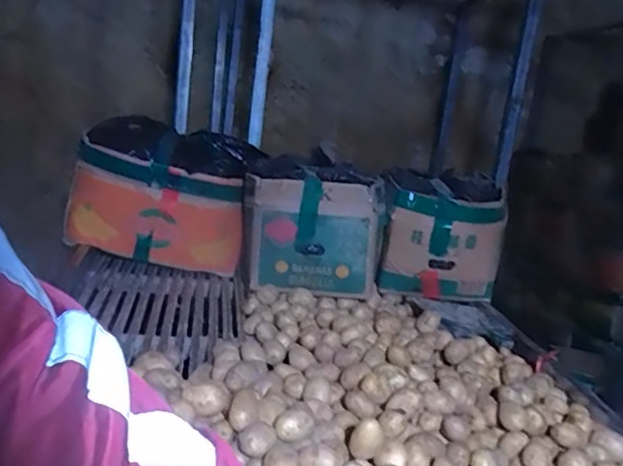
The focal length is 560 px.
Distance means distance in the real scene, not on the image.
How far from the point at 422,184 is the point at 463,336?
1.381 feet

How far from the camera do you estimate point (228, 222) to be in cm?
139.3

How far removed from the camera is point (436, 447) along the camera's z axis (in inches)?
32.00

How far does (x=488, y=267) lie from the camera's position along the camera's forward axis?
1.384 meters

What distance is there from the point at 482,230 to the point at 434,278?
0.545 feet

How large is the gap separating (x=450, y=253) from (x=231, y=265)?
0.554m

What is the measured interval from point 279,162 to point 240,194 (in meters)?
0.126

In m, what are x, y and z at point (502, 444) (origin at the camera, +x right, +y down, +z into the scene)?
(0.300, 0.332, 0.876)

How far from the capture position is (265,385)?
2.902 feet

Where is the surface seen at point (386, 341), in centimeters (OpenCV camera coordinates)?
(14.8, 21.2, 109.5)

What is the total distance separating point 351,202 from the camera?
126.6cm

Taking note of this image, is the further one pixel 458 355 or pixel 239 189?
pixel 239 189

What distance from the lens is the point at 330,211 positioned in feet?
4.146

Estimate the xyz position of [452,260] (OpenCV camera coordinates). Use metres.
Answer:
(0.344, 0.067, 1.362)

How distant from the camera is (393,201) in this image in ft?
4.519

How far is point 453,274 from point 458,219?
138 millimetres

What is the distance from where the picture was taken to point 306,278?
1299mm

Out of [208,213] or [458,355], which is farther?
[208,213]

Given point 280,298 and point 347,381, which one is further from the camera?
point 280,298

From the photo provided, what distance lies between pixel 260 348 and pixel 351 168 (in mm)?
493

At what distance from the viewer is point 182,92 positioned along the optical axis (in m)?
2.188

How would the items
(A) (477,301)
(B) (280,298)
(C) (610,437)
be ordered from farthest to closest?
(A) (477,301)
(B) (280,298)
(C) (610,437)

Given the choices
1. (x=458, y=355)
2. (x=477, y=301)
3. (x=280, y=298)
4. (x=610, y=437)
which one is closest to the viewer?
(x=610, y=437)
